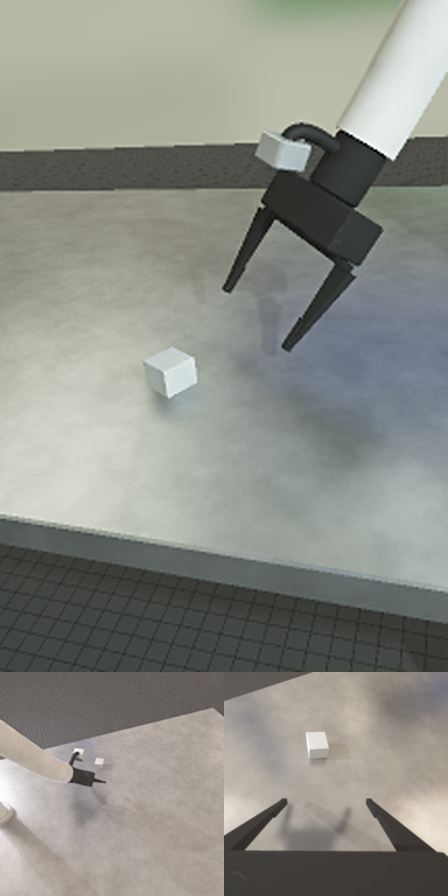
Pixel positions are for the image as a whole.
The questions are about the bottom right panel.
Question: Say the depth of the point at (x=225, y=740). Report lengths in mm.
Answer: Around 173 mm

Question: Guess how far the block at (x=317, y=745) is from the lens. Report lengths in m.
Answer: Around 0.173 m

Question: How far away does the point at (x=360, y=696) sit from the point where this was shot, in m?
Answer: Around 0.281 m

